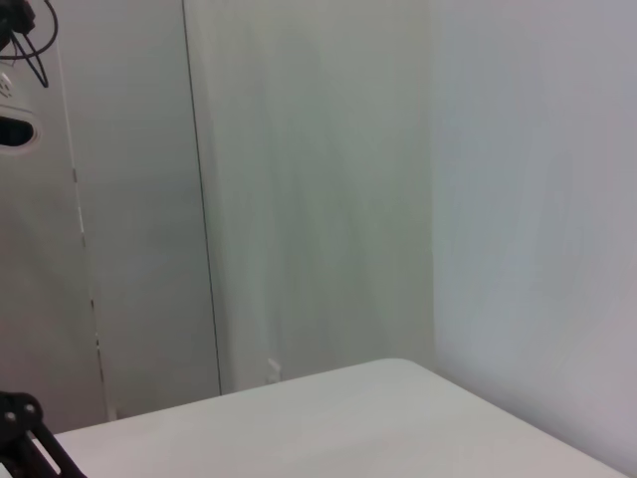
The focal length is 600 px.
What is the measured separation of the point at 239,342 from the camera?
5.002ft

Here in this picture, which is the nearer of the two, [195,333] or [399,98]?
[399,98]

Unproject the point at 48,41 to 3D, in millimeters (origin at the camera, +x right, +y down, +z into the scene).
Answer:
(-641, -463, 1412)

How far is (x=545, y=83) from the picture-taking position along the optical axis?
1.877ft

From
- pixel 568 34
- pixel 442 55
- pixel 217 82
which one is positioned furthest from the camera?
pixel 217 82

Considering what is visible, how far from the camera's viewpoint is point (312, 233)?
111.5 centimetres

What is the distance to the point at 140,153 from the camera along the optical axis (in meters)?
1.530

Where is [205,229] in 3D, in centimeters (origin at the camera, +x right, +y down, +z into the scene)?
(-31.7, -3.0, 160.3)

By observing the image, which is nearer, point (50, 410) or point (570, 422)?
point (570, 422)

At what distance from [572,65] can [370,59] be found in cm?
38.6

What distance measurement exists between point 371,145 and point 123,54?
0.849 metres

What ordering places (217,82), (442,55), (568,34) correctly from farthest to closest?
(217,82) → (442,55) → (568,34)

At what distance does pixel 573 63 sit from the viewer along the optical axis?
54.2cm

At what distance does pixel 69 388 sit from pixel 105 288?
278 millimetres

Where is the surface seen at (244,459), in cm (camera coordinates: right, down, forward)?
(-8.1, 22.1, 61.3)

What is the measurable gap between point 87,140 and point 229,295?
511 millimetres

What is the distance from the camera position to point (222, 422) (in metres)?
0.700

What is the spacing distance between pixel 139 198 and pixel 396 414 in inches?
42.16

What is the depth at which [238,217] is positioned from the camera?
4.577ft

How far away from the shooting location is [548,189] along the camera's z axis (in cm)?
58.9

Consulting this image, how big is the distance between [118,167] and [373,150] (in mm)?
847

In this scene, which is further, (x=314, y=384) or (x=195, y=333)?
(x=195, y=333)

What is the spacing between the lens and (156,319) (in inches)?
63.95
